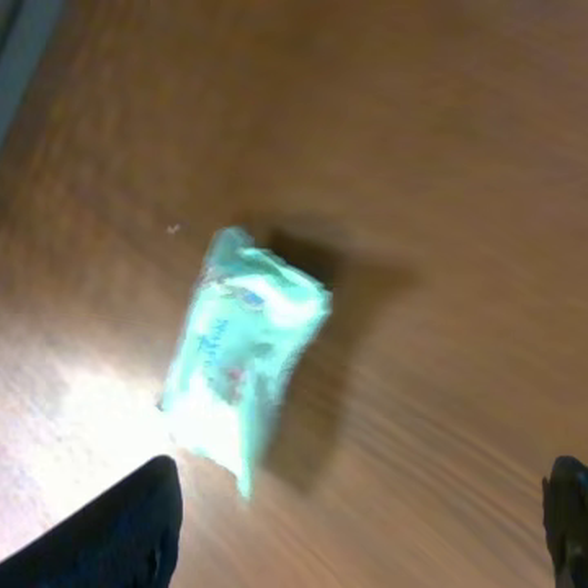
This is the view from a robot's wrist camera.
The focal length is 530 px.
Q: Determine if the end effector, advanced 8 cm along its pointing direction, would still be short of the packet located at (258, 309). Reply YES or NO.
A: YES
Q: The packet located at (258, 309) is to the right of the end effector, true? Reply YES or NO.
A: NO
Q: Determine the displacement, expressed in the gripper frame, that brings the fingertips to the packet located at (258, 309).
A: left: 4.8 cm, then down: 4.6 cm, then forward: 16.3 cm
